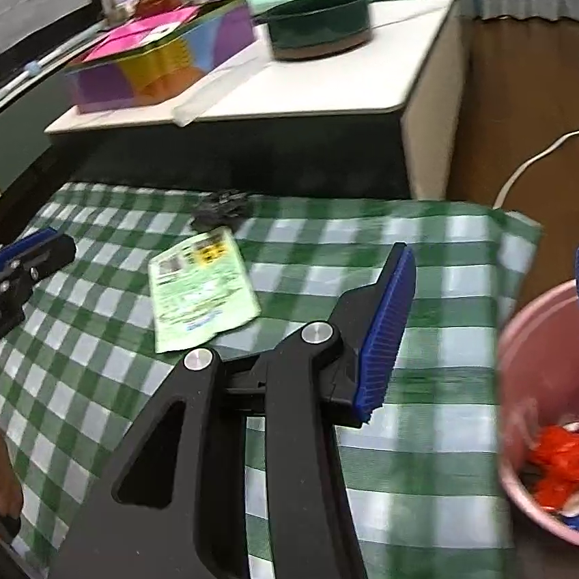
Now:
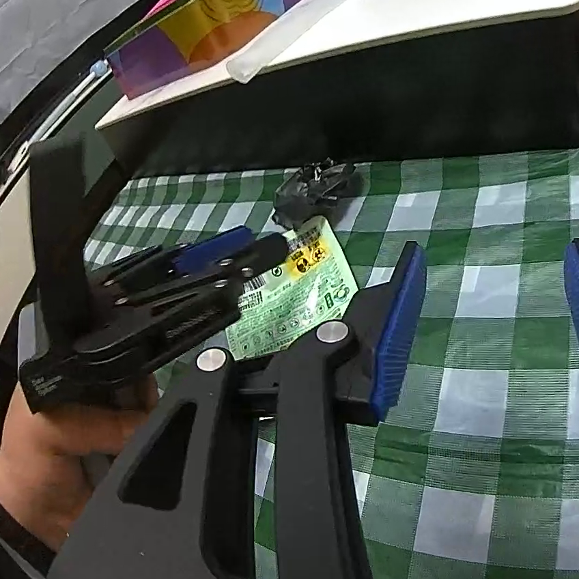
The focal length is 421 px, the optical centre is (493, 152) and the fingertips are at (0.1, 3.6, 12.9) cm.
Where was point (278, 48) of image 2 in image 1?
[208, 104]
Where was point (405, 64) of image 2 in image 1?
[290, 131]
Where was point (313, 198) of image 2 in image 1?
[219, 215]
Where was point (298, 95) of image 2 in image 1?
[215, 139]
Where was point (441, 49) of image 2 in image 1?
[316, 124]
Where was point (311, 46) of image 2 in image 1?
[230, 107]
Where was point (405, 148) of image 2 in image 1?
[287, 187]
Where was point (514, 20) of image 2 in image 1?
[361, 113]
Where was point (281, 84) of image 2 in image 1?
[206, 130]
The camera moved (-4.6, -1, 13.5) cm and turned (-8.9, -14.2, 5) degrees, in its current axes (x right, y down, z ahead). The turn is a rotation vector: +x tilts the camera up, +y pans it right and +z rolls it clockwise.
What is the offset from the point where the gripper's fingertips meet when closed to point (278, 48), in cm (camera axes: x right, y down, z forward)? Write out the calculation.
In image 1: (208, 104)
Lens distortion: too large to triangulate
Estimated depth ≈ 27.4 cm
Right of the camera ≈ -15.8 cm
Down from the camera ≈ -7.6 cm
Offset = (right, down, depth) - fingertips = (-15.8, -7.6, 27.4) - (0.1, 3.6, 12.9) = (-15.9, -11.2, 14.5) cm
Would closing now pinch that exact spot? no
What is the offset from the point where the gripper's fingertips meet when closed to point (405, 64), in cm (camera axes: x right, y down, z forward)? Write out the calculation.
In image 1: (290, 131)
Lens distortion: too large to triangulate
Estimated depth ≈ 24.6 cm
Right of the camera ≈ -5.3 cm
Down from the camera ≈ -5.3 cm
Offset = (right, down, depth) - fingertips = (-5.3, -5.3, 24.6) - (0.1, 3.6, 12.9) = (-5.4, -8.9, 11.7) cm
Would closing now pinch that exact spot? no
